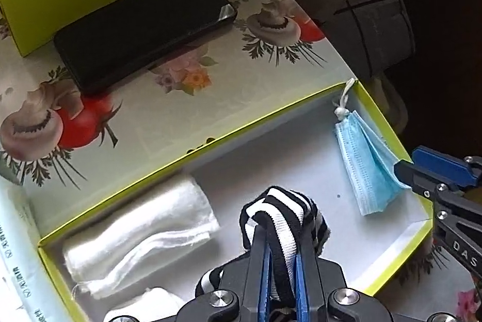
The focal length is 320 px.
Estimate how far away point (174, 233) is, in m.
0.19
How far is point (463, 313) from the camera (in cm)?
28.7
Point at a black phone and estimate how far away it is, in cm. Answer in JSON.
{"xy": [132, 32], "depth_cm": 23.7}
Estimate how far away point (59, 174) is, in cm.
19.0
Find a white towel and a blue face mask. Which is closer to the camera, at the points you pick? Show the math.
White towel: pixel (158, 228), depth ≈ 18.3 cm
Blue face mask: pixel (370, 161), depth ≈ 26.0 cm
Compare the depths: 18.3 < 26.0
Closer: white towel
